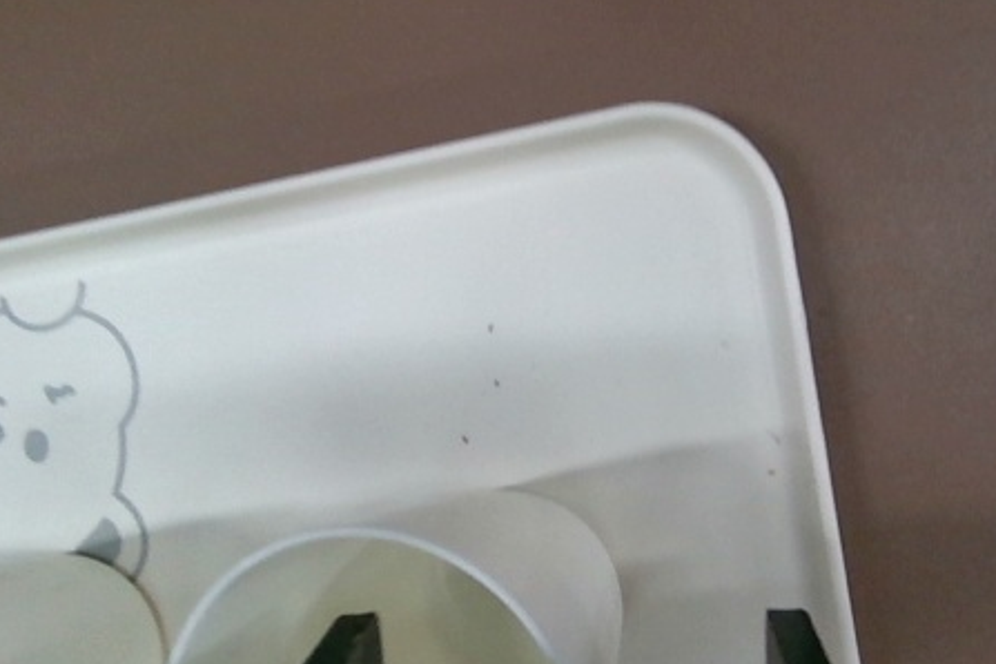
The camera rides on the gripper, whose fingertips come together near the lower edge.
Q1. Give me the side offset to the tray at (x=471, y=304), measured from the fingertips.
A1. Left: 30 millimeters

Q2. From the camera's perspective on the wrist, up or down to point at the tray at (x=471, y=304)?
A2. Up

